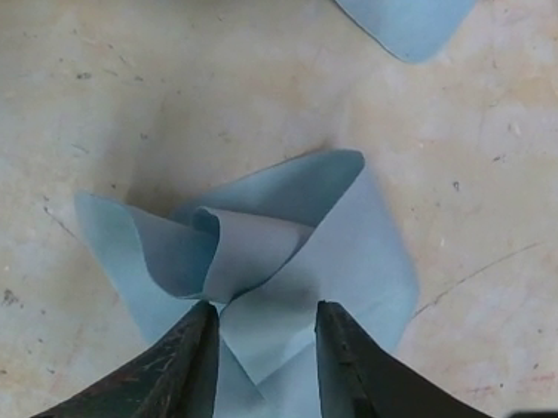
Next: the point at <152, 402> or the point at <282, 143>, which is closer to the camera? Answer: the point at <152, 402>
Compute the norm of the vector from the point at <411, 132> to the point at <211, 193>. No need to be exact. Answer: 7 cm
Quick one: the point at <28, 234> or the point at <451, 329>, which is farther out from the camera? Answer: the point at <451, 329>
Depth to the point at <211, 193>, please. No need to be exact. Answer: 17 cm
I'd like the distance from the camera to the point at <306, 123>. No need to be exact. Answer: 18 cm
